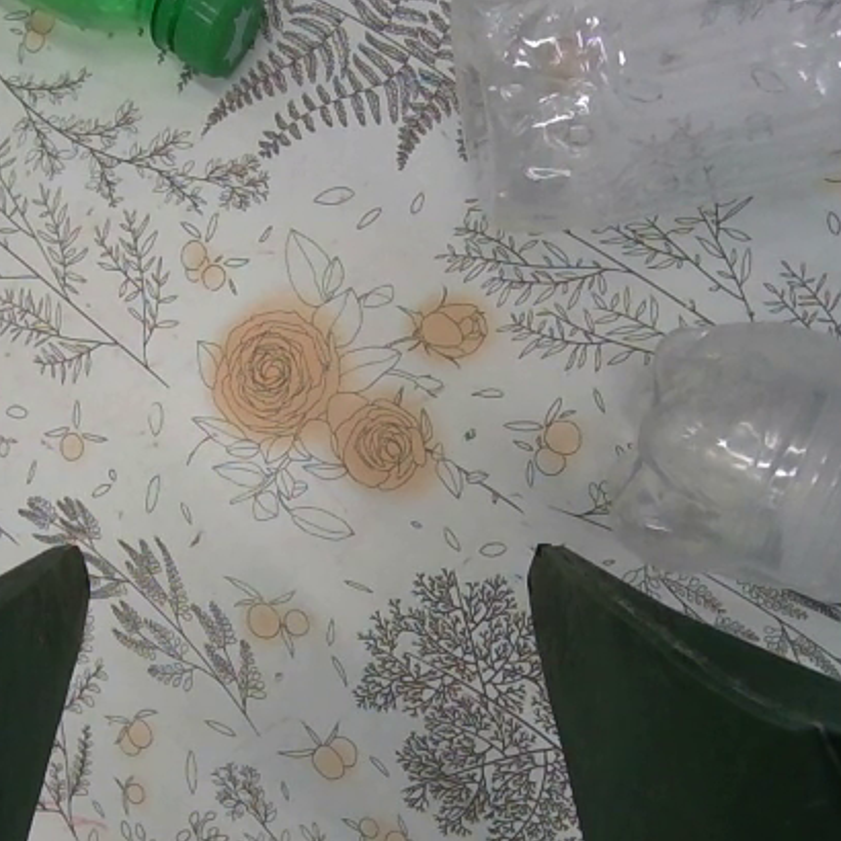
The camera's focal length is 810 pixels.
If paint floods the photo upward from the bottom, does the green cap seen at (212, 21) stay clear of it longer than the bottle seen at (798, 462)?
yes
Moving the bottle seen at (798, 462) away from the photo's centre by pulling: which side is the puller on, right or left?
right
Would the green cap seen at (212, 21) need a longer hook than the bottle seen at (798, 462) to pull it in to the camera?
yes
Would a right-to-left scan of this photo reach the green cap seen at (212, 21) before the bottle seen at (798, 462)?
no
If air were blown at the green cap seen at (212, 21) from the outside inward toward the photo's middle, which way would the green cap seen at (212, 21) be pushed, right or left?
right
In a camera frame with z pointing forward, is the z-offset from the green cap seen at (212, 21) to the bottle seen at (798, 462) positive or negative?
negative
